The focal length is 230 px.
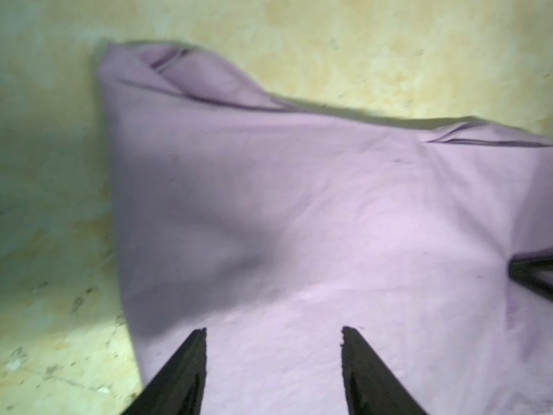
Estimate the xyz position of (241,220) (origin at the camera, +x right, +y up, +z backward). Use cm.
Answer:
(-2.1, -0.7, -13.8)

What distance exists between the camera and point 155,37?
12.4 centimetres

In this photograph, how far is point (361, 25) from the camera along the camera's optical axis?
0.16 meters

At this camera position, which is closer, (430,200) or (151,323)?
(151,323)

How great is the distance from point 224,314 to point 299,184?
0.09 m

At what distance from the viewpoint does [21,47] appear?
11.0 centimetres

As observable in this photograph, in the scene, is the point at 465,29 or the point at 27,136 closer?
the point at 27,136

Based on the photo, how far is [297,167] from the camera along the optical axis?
0.14m

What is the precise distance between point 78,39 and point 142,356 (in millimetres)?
158

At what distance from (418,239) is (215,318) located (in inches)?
5.89

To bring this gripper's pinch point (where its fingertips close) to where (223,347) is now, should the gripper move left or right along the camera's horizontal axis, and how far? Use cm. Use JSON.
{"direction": "left", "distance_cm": 3.4}

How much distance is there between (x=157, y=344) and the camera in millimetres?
132

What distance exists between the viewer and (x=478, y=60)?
19.8 centimetres

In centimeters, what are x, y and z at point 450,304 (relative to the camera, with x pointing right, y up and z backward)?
(13.9, -7.2, -18.1)

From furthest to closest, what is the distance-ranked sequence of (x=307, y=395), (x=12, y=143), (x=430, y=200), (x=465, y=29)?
(x=465, y=29) → (x=430, y=200) → (x=307, y=395) → (x=12, y=143)

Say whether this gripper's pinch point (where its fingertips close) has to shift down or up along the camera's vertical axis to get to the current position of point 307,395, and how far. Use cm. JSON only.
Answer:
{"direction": "down", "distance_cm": 6.3}

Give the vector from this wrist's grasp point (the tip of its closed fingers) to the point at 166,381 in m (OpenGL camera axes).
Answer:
(-0.034, 0.004, 0.028)

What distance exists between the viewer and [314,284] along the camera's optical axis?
0.15m

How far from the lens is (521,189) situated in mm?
202

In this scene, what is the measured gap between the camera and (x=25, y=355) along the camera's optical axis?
0.378 ft

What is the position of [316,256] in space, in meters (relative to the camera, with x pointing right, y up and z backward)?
(0.026, -0.030, -0.149)

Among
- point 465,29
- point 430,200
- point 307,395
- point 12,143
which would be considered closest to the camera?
point 12,143

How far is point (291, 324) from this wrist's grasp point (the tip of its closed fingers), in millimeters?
55

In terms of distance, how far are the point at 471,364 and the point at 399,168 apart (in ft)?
0.56

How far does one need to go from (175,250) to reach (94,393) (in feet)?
0.26

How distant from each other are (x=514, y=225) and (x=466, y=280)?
68 millimetres
